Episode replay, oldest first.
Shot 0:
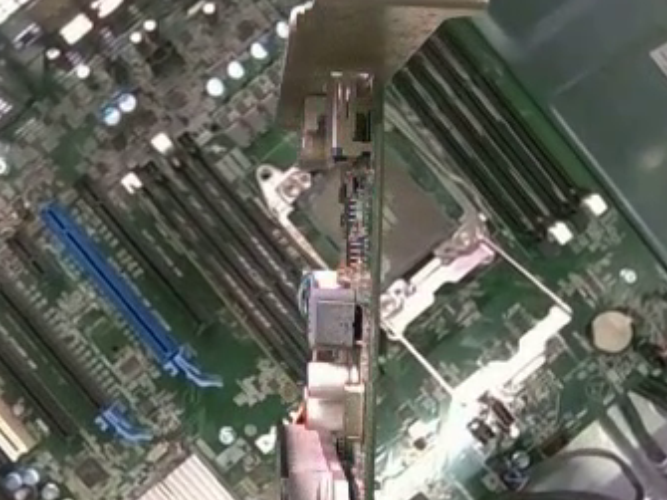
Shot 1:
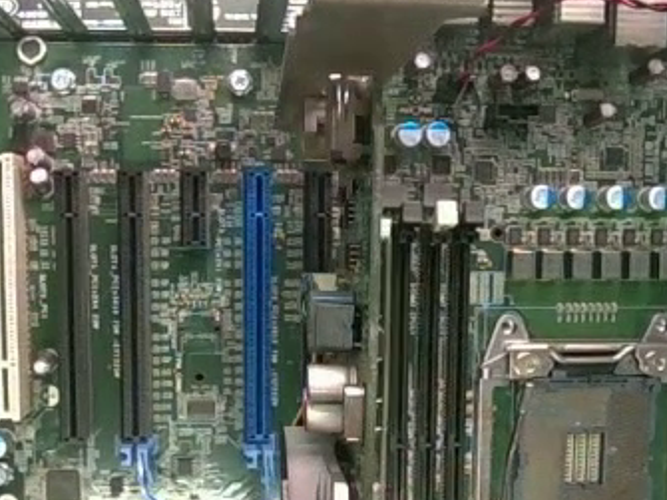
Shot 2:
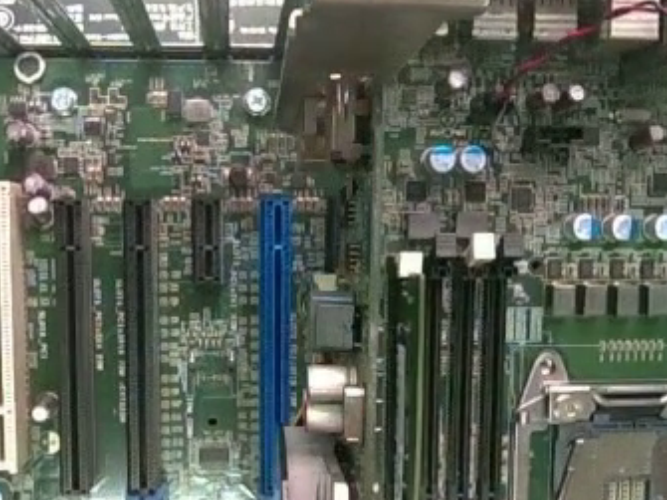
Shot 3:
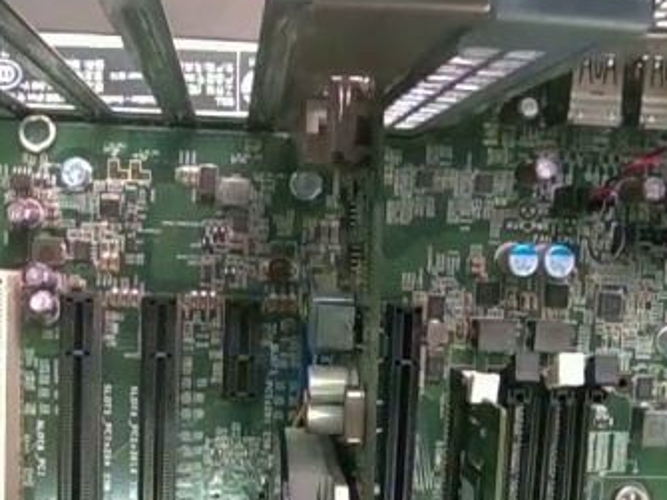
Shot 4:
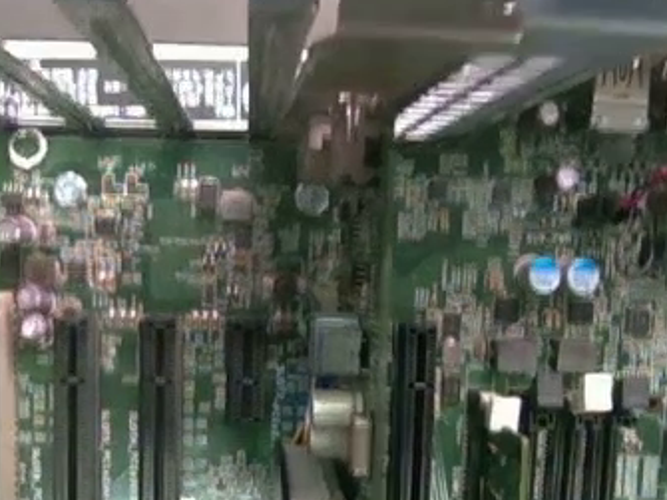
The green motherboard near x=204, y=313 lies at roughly 0.191 meters from the camera.
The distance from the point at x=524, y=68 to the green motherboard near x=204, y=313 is 0.109 meters.
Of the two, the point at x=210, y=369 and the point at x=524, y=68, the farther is the point at x=210, y=369.
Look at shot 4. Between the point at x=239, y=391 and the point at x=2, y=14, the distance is 0.118 meters.
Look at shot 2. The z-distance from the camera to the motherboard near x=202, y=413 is 0.242 meters.
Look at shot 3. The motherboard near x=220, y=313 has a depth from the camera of 0.203 meters.
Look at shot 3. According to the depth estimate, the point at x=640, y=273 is 0.217 meters from the camera.
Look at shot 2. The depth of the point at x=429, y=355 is 0.248 meters.
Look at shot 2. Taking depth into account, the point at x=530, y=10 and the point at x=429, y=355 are 0.108 meters apart.
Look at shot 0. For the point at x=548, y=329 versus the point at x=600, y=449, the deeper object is the point at x=600, y=449.
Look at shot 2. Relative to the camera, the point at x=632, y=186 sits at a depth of 0.258 meters.
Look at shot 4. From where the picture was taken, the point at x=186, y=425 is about 0.191 meters away.
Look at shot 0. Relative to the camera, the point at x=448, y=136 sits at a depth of 0.373 meters.
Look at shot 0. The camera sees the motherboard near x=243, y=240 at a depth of 0.368 meters.
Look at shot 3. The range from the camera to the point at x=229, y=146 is 0.203 meters.
